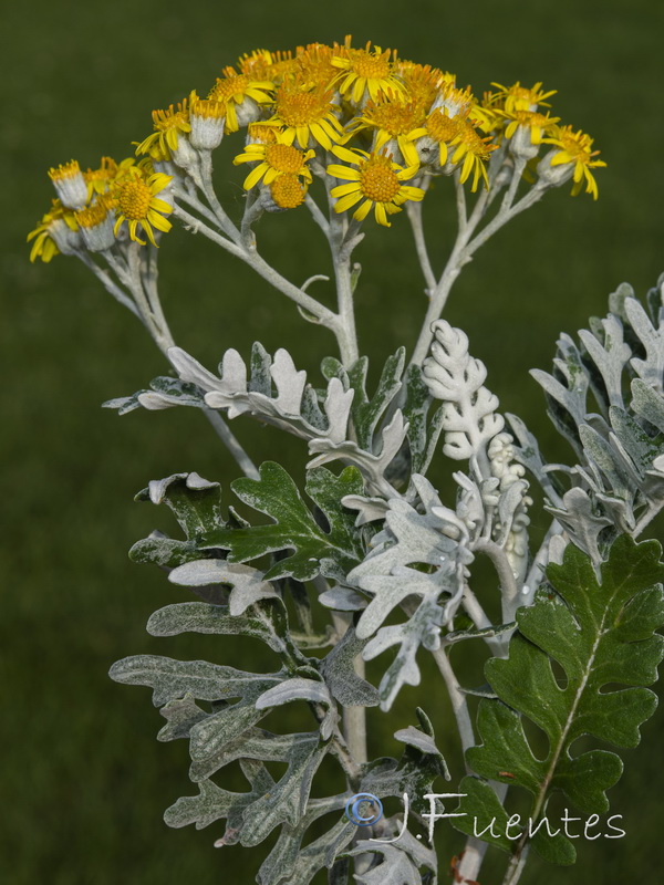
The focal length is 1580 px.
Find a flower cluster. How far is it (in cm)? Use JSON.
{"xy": [312, 139], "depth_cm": 23.1}
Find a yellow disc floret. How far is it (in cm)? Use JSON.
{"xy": [372, 185], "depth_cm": 22.9}
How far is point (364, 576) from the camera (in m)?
0.208
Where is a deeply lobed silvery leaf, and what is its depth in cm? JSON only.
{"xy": [270, 392], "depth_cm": 23.6}
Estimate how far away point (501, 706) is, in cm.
22.4
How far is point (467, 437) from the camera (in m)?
0.235
